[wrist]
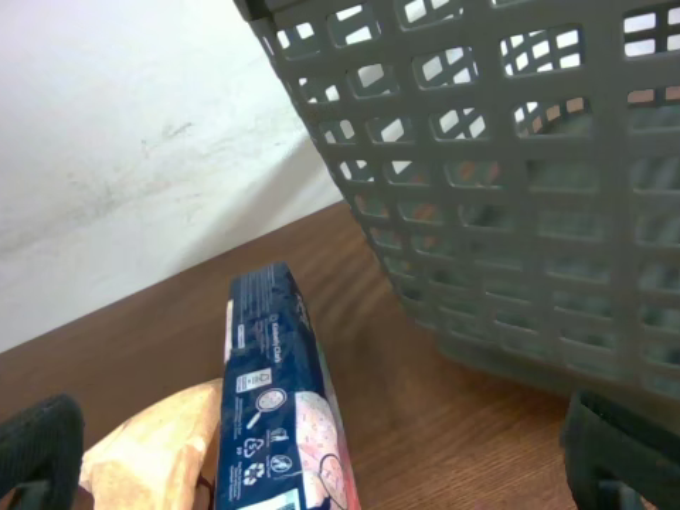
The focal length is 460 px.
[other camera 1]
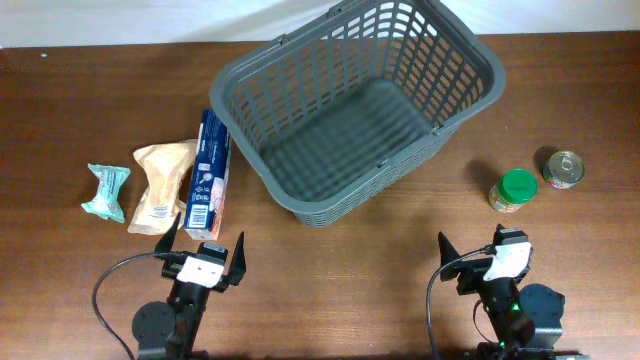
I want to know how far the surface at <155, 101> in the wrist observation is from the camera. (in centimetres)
53.8
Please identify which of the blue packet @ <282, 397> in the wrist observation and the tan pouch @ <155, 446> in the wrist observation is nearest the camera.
blue packet
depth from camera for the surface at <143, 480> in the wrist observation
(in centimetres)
29.6
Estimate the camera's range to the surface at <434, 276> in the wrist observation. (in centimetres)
26.9
